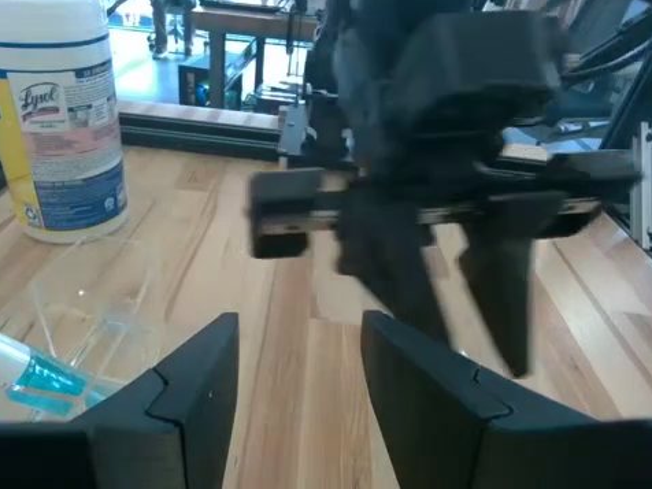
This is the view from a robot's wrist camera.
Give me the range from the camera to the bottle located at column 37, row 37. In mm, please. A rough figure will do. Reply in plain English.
About 325 millimetres from the camera.

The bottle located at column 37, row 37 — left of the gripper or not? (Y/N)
Y

